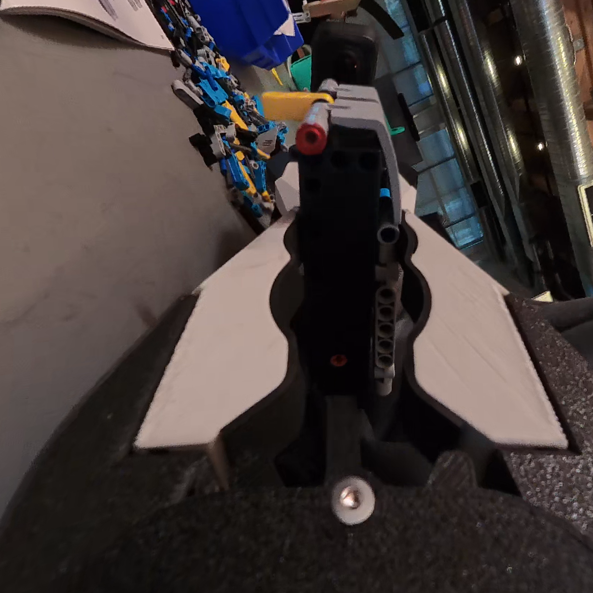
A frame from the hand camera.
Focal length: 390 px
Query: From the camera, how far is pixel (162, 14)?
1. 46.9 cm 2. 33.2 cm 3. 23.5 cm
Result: 2
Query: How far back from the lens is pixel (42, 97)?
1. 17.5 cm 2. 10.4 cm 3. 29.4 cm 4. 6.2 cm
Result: 1
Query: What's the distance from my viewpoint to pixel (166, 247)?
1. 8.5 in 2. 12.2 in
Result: 1
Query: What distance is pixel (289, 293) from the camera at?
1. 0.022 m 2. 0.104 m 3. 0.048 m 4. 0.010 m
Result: 2
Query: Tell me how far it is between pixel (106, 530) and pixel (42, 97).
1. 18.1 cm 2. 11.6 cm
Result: 1
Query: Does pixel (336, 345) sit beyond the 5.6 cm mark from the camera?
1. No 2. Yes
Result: 2
